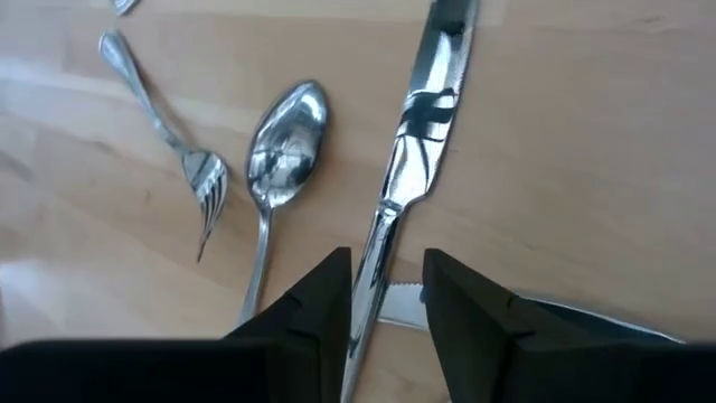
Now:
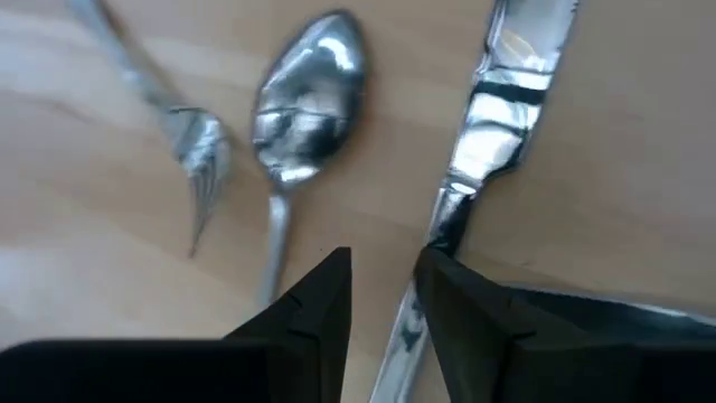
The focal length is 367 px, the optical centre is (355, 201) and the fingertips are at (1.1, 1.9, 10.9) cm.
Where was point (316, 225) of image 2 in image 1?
[291, 240]
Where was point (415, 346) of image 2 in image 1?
[354, 352]
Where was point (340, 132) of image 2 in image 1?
[309, 169]
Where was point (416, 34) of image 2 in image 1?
[362, 99]
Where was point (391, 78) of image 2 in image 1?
[344, 131]
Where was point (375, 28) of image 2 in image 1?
[335, 94]
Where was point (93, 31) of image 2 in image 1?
[131, 89]
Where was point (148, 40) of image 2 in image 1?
[172, 97]
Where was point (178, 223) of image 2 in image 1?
[188, 239]
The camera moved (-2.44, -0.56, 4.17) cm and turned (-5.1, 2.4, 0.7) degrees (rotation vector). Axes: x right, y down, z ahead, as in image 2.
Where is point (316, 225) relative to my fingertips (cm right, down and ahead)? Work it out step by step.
Match in image 1: (291, 240)
Lens distortion: small
Without the rotation = (291, 240) rotated by (5.1, -2.4, -0.7) degrees = (276, 208)
Disparity in x = 276 - 316 = -40 px
Pixels from centre = 276 - 355 = -79 px
Depth = (focal length * move right - pixels from centre * move ahead) / disparity = (367 * (-2.44) - (-79) * 4.17) / (-40) = (-895.48 - (-329.43)) / (-40) = -566.05 / (-40) = 14.2 cm
Right of the camera = (x - centre x) * depth / focal length = (316 - 355) * 14.2 / 367 = -1.5 cm
Down from the camera = (y - centre y) * depth / focal length = (225 - 201) * 14.2 / 367 = 0.9 cm
Offset = (right, down, depth) - fingertips = (-1.5, 0.9, 14.2) - (1.1, 1.9, 10.9) = (-2.6, -1.0, 3.3) cm
Is that point where the fingertips would close? no
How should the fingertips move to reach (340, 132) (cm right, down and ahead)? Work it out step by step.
Match in image 1: (309, 169)
Lens distortion: small
Without the rotation = (309, 169) rotated by (5.1, -2.4, -0.7) degrees = (292, 136)
Disparity in x = 292 - 340 = -48 px
Pixels from centre = 292 - 355 = -63 px
Depth = (focal length * move right - pixels from centre * move ahead) / disparity = (367 * (-2.44) - (-63) * 4.17) / (-48) = (-895.48 - (-262.71)) / (-48) = -632.77 / (-48) = 13.2 cm
Right of the camera = (x - centre x) * depth / focal length = (340 - 355) * 13.2 / 367 = -0.5 cm
Down from the camera = (y - centre y) * depth / focal length = (132 - 201) * 13.2 / 367 = -2.5 cm
Offset = (right, down, depth) - fingertips = (-0.5, -2.5, 13.2) - (1.1, 1.9, 10.9) = (-1.6, -4.4, 2.3) cm
Is that point where the fingertips would close? no
